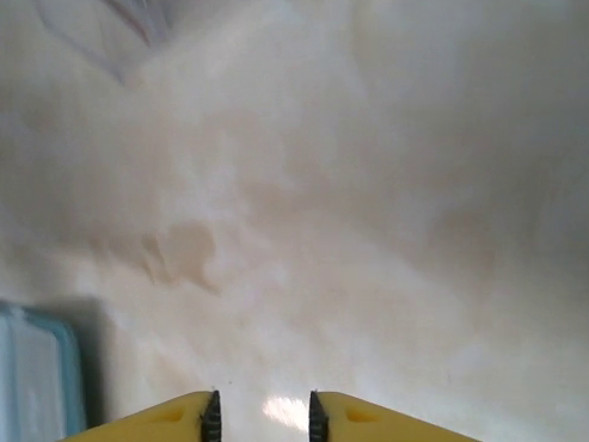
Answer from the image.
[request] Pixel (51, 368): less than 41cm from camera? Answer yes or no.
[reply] yes
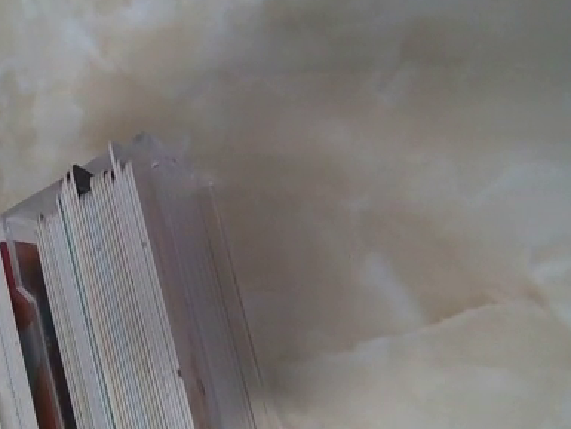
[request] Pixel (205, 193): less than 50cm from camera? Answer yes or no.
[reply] yes
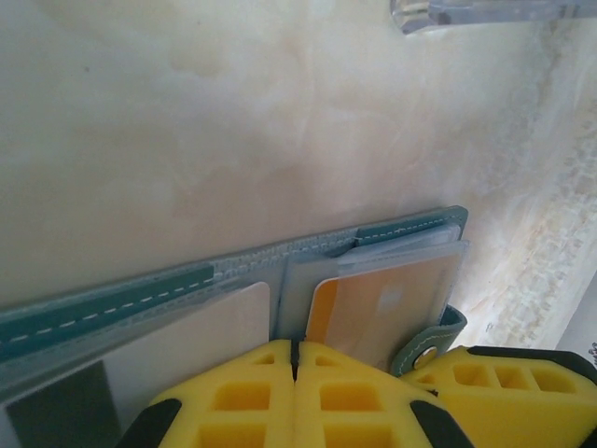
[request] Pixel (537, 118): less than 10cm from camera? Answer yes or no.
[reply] no
